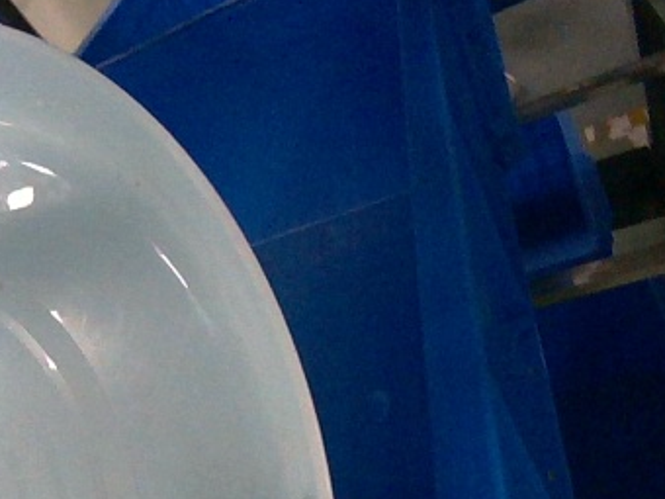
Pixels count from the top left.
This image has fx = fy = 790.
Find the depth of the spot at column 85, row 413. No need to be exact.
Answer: Its depth is about 11 cm.
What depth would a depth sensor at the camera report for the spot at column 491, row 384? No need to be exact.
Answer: The spot at column 491, row 384 sits about 18 cm away.
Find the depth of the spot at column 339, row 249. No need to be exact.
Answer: Close to 48 cm.
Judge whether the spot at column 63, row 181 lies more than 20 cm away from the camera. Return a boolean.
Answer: false
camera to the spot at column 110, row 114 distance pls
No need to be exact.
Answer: Maybe 11 cm.
